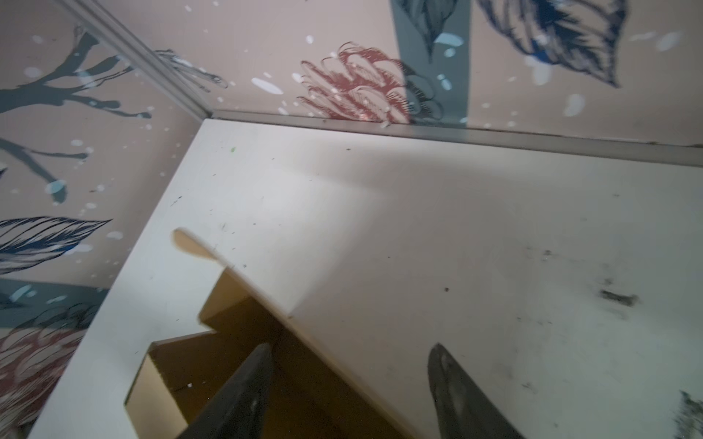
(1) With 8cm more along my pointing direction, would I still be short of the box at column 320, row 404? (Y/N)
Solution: Y
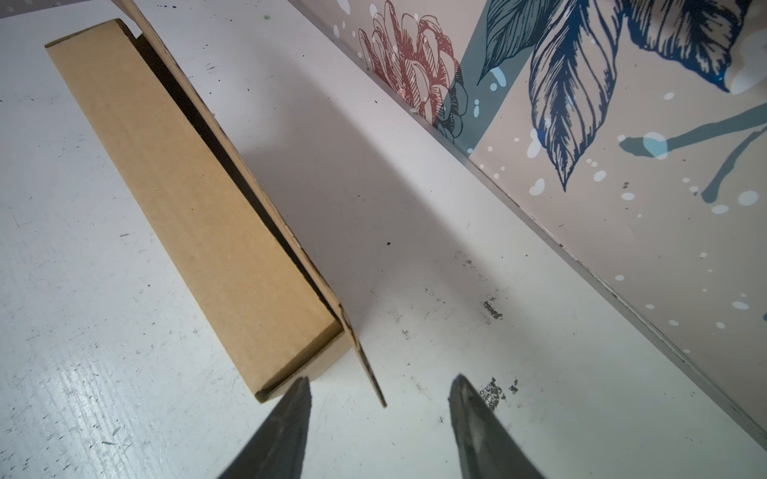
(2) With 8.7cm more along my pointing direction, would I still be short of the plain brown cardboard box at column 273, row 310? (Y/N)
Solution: N
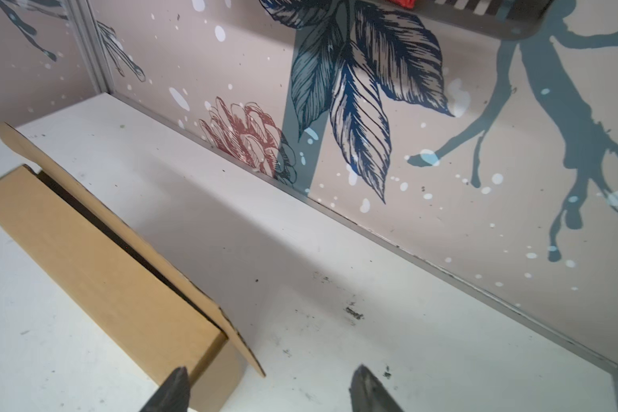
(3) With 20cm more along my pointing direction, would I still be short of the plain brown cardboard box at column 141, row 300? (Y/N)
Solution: N
